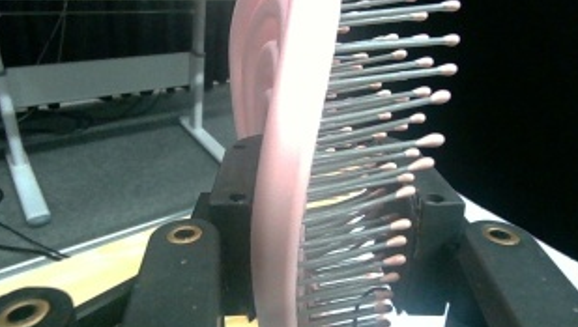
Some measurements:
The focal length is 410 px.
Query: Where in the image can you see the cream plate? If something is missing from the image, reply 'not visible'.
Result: not visible
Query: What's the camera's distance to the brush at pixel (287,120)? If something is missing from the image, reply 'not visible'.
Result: 0.2 feet
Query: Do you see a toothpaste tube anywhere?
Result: no
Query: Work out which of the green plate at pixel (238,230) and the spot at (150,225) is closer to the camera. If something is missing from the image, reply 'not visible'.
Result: not visible
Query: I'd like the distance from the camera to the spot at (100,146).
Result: 5.7 feet
